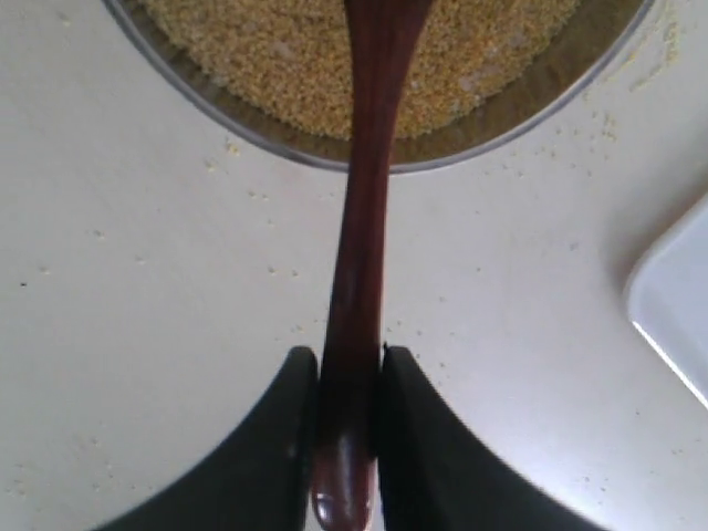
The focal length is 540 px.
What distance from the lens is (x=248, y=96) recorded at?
5.27 inches

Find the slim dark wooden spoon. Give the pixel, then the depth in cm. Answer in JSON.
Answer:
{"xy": [365, 220], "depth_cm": 11.2}

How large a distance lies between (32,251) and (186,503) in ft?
0.510

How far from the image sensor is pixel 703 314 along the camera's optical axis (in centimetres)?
30.6

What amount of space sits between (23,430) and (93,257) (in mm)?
84

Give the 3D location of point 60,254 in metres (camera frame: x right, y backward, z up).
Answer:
(-0.101, -0.191, -0.004)

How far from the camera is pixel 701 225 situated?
0.864ft

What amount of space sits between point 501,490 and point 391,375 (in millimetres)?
36

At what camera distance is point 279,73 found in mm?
135

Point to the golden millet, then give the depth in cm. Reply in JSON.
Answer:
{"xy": [264, 44], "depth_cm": 13.2}

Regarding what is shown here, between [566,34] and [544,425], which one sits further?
[544,425]

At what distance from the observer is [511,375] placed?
0.286 m

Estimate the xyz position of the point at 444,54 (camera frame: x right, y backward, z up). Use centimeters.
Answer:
(2.5, -14.8, 5.1)

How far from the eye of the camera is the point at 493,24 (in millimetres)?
148

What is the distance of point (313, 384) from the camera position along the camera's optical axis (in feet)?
0.324

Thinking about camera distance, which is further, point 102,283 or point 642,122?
point 642,122

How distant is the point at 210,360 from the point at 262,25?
5.73 inches

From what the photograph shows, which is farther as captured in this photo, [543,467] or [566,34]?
[543,467]

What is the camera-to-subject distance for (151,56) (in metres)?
0.111
